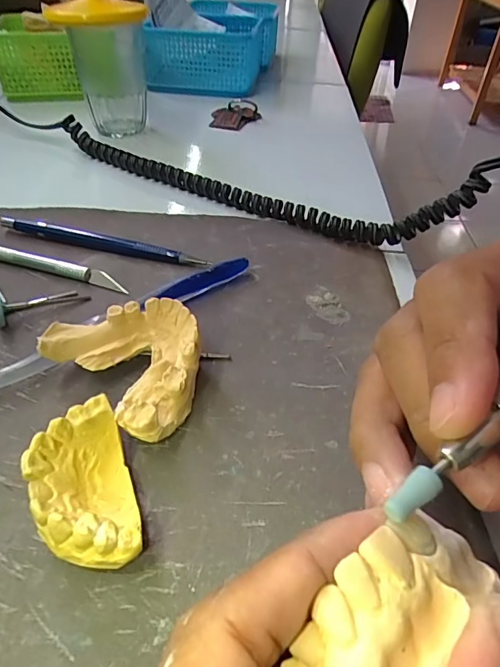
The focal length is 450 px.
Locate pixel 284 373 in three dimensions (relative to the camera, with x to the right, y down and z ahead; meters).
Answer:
(0.016, 0.019, 0.211)

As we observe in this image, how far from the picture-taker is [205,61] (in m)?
0.51

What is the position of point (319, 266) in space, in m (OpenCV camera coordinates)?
(0.042, -0.041, 0.277)

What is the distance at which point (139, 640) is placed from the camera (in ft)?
0.43

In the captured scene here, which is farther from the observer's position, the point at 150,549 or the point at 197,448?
the point at 197,448

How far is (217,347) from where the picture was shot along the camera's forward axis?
0.22 m

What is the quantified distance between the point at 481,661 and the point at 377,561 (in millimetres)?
22

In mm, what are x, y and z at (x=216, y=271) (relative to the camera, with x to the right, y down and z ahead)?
(-18, -35, 251)

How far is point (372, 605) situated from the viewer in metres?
0.09

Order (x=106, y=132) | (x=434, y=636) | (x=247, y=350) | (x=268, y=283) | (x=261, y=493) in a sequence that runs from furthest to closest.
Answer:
1. (x=106, y=132)
2. (x=268, y=283)
3. (x=247, y=350)
4. (x=261, y=493)
5. (x=434, y=636)

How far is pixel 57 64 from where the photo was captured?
0.48 m

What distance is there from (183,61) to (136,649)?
21.69 inches

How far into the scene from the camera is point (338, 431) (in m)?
0.19

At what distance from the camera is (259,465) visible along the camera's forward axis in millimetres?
176

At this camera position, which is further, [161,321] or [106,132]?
[106,132]

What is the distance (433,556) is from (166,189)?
1.069 feet

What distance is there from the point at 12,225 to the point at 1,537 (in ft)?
0.68

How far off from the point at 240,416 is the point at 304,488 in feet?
0.13

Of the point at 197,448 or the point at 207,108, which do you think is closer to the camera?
the point at 197,448

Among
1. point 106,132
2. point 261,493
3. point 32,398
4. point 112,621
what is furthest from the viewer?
point 106,132

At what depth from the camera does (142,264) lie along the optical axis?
27.2 cm

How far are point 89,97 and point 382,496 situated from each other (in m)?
0.43

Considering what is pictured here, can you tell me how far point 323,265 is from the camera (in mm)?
278
